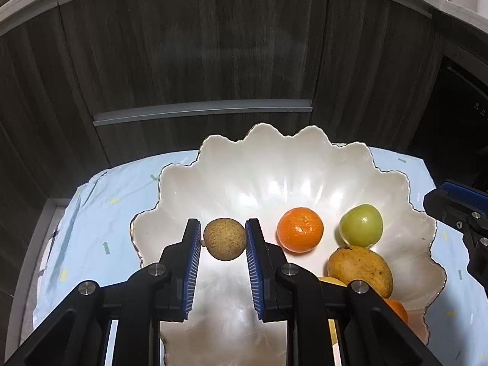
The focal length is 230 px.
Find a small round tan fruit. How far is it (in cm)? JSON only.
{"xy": [224, 234], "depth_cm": 10.8}
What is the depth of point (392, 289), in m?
0.159
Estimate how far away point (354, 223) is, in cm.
19.4
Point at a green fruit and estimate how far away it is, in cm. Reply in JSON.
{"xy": [361, 226], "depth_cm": 18.9}
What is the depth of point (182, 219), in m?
0.217
